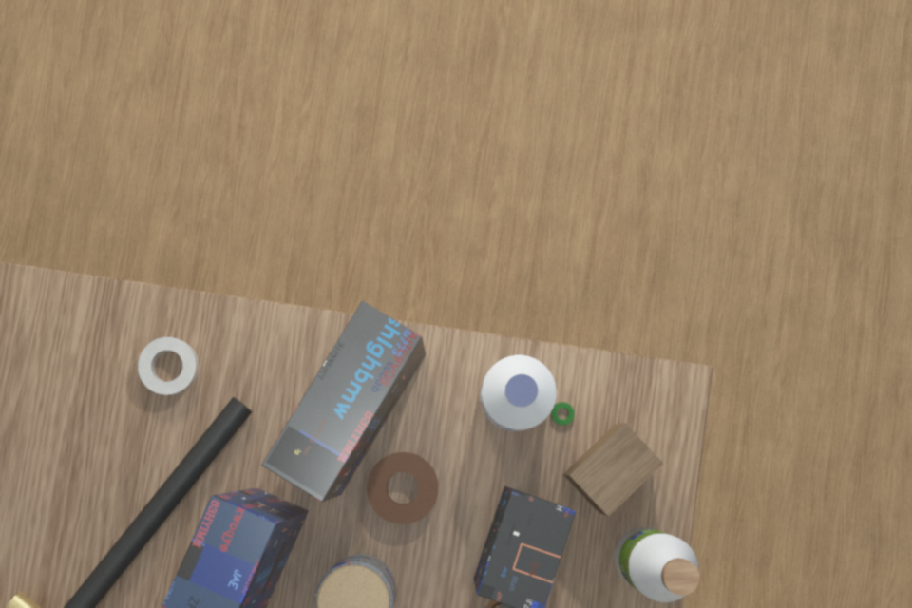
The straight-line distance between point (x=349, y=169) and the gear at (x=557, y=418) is 2.8 ft.
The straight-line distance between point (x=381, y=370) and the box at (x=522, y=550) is 0.7 ft.
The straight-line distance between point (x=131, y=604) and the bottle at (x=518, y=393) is 1.5 ft.
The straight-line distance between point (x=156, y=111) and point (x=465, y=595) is 3.5 ft.
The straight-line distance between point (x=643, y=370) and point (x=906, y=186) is 3.1 ft.
